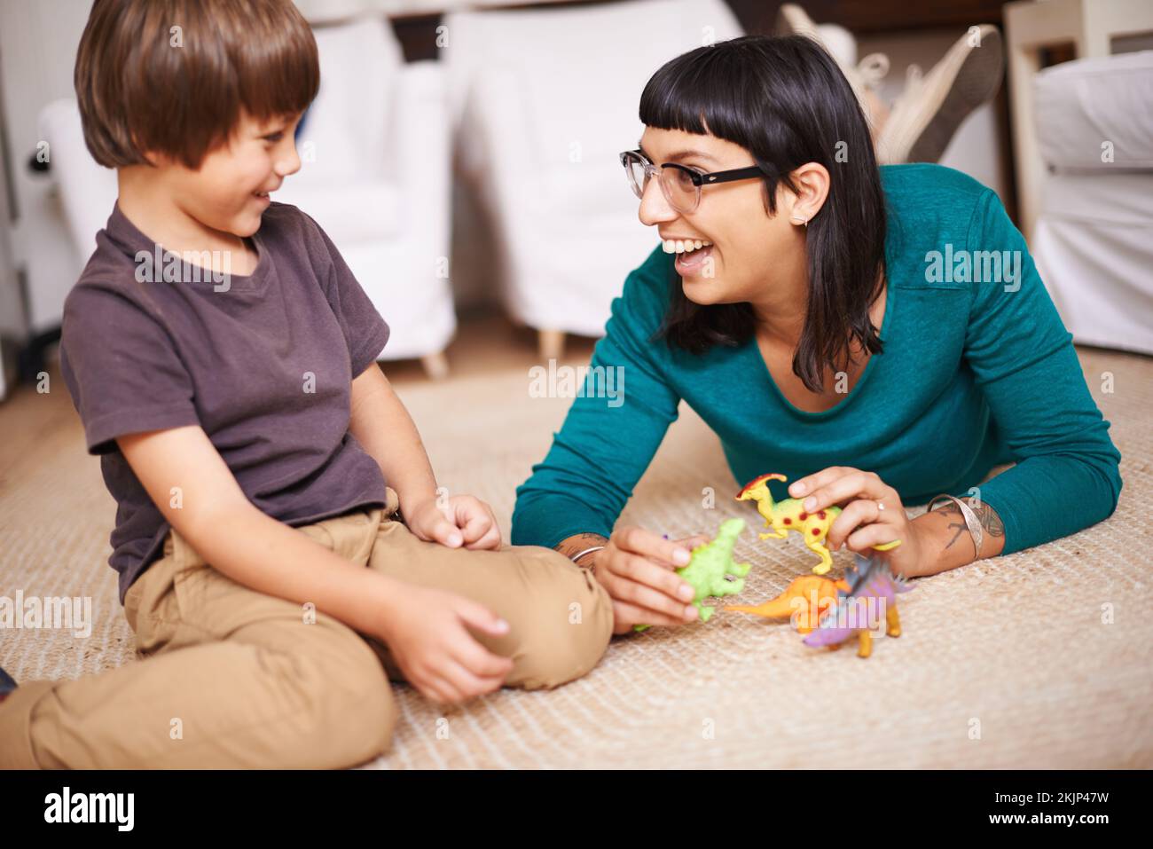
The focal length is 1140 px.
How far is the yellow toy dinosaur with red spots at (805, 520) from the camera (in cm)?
102.8
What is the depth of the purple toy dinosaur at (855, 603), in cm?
97.5
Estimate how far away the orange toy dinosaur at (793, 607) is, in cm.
102.4
